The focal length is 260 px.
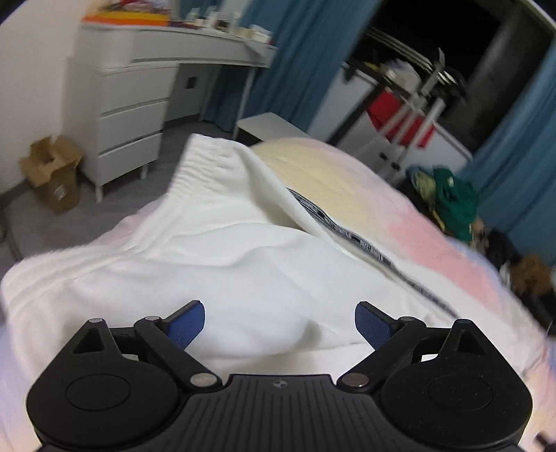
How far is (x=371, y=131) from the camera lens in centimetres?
157.4

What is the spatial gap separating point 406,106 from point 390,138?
24.9 cm

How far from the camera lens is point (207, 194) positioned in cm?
29.5

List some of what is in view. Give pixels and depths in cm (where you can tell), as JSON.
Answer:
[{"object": "cardboard box", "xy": [52, 174]}, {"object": "white dresser", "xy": [132, 101], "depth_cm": 82.3}, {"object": "red cloth", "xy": [383, 108], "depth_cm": 125.6}]

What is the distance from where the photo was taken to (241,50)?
1236mm

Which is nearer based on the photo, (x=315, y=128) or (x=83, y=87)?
(x=83, y=87)

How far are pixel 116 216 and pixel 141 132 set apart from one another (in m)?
0.40

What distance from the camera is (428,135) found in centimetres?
126.9

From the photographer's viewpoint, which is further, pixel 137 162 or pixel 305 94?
pixel 305 94

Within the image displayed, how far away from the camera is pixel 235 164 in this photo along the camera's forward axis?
298 millimetres

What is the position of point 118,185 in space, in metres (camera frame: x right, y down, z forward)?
(-0.835, -0.309, 1.150)

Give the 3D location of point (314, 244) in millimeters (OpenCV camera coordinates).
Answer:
(40, 0, 303)

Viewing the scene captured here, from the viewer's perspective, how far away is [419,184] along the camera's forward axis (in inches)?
57.65

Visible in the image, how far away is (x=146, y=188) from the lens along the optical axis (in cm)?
122.0

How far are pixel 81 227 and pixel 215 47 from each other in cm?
109.4

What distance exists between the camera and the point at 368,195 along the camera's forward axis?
545 mm

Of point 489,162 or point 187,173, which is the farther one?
point 489,162

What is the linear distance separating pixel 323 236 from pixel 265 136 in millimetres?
992
